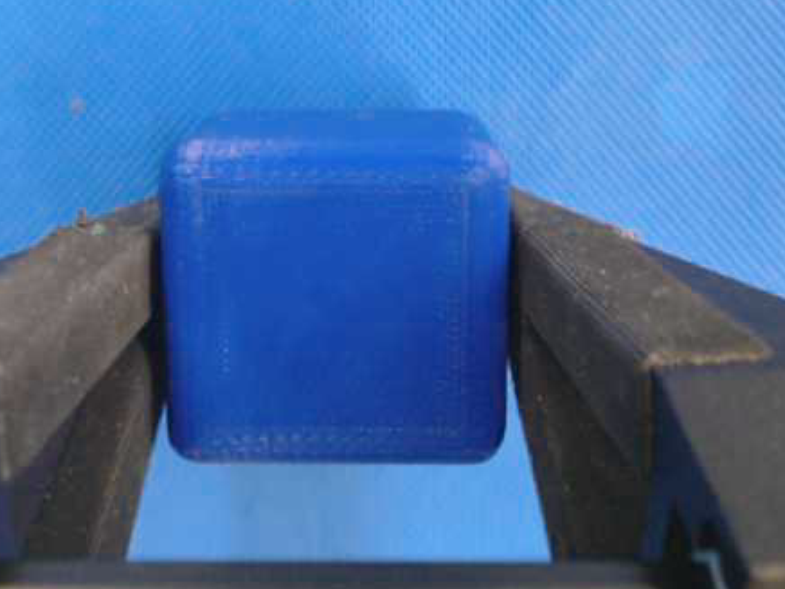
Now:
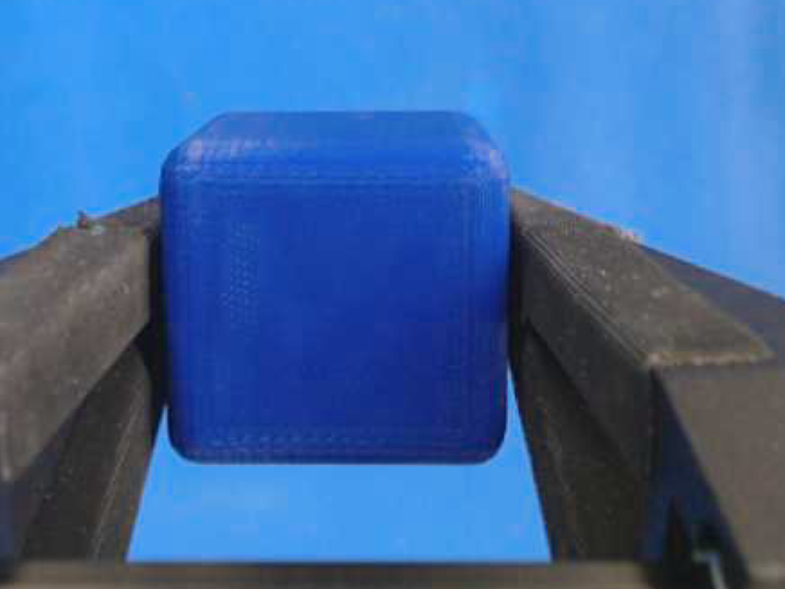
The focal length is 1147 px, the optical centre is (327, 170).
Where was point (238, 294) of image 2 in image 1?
moved
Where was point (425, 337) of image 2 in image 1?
moved
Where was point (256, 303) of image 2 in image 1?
moved
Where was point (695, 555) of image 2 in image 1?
on the gripper
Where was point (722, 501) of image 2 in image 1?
on the gripper
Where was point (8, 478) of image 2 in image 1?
on the gripper
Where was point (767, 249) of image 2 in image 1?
out of view
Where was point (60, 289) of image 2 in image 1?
on the gripper
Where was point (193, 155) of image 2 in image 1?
moved
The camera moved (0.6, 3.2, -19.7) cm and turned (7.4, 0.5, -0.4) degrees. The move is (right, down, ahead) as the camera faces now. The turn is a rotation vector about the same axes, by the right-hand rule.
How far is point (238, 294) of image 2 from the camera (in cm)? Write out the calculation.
In image 1: it moved, so can't triangulate
Depth by eye ~ 13.6 cm
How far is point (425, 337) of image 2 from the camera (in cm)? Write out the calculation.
In image 1: it moved, so can't triangulate
Depth by eye ~ 13.7 cm
